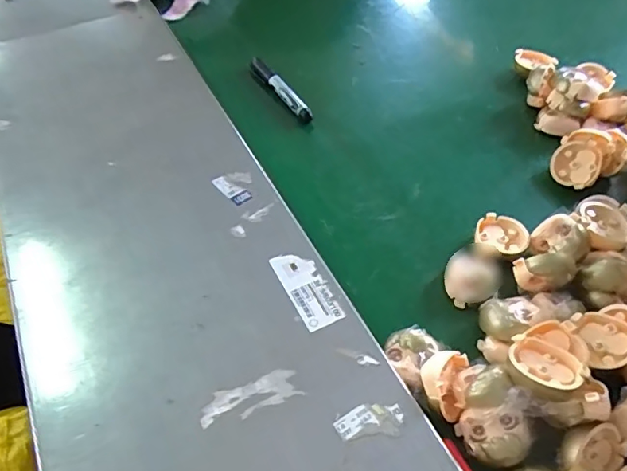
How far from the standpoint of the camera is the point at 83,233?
471 millimetres

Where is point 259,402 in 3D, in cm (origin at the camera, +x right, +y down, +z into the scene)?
(-3.7, 11.7, 36.2)

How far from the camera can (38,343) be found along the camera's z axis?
0.397 meters

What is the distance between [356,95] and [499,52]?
22.0 cm

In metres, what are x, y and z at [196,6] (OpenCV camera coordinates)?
(-0.171, -0.335, 0.760)

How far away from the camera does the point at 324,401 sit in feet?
1.182

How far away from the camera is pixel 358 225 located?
1.658ft

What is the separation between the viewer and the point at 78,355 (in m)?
0.391

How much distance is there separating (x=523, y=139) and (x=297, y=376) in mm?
380

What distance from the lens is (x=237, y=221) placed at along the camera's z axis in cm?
47.3

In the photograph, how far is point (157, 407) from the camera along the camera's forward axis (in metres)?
0.362

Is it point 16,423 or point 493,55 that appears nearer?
point 16,423

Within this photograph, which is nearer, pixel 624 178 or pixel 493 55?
pixel 624 178

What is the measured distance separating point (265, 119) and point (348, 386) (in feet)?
1.185

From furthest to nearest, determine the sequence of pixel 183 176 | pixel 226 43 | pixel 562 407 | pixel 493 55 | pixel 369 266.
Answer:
pixel 226 43, pixel 493 55, pixel 183 176, pixel 369 266, pixel 562 407

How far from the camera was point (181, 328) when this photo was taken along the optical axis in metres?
0.403

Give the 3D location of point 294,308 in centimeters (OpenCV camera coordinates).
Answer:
(-1.5, 5.8, 41.0)

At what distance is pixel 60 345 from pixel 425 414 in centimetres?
27.5

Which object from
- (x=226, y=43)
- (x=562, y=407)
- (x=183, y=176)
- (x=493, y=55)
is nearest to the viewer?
(x=562, y=407)

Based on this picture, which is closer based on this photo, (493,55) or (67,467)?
(67,467)

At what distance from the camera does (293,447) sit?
34.2 cm

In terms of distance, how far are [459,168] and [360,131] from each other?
119 millimetres

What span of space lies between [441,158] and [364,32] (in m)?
0.274
